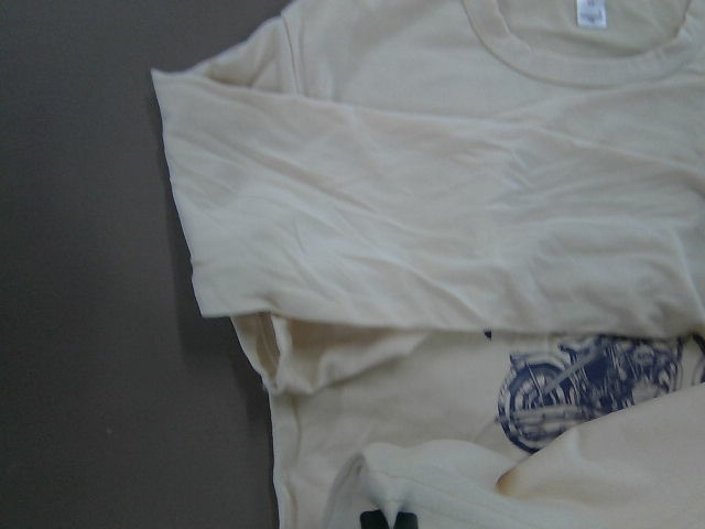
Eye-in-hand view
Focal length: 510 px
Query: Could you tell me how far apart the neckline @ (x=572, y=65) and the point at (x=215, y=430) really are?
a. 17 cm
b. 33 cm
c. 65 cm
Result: b
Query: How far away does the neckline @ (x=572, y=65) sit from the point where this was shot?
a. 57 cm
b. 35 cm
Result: b
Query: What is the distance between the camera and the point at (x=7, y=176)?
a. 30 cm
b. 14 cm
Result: a
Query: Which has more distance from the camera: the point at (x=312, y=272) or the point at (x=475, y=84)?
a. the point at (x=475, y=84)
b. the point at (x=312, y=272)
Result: a
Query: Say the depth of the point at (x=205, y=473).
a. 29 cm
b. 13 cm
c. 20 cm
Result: a
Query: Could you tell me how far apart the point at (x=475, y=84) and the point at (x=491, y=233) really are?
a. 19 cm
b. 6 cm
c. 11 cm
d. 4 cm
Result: c
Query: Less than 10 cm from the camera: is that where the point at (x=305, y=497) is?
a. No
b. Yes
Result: a
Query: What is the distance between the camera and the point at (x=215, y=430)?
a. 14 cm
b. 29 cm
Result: b
